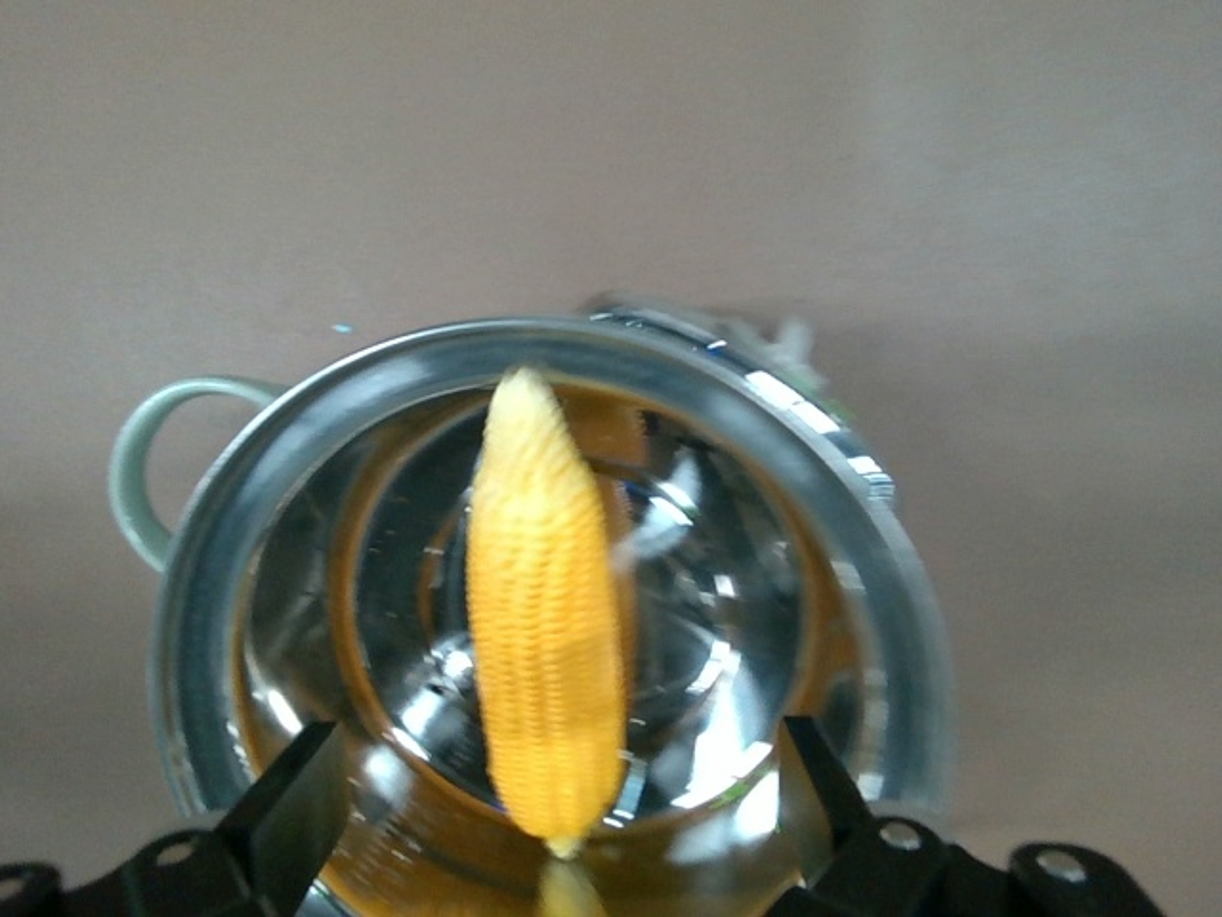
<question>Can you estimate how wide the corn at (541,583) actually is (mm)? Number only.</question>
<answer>49</answer>
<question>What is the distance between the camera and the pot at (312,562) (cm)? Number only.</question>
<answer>25.8</answer>
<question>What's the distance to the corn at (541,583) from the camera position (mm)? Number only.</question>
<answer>233</answer>
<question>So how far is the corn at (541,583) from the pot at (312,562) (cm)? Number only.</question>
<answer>8.7</answer>
